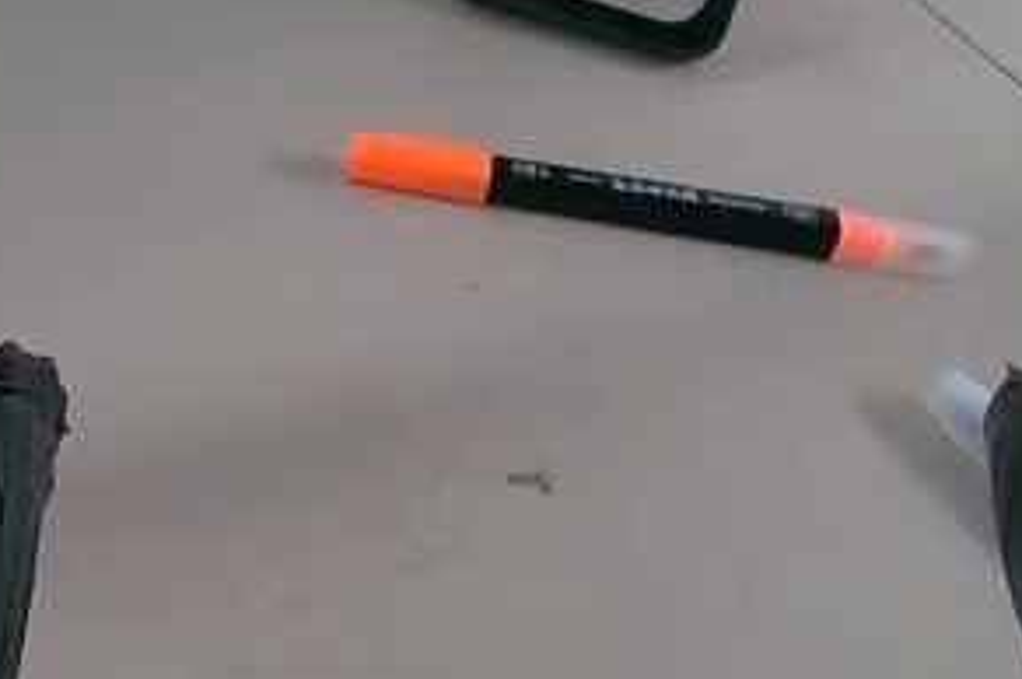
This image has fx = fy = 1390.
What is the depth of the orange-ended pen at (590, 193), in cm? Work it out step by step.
True span ~ 14.1 cm
Edges: (350, 154), (971, 257)
Apparent span = sqrt((971 - 350)**2 + (257 - 154)**2) = 629 px
Distance = focal length * true span / apparent span = 1390 * 14.1 / 629 = 31.2 cm
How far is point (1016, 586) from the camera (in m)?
0.099
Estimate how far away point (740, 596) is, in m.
0.233
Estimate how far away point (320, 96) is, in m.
0.325
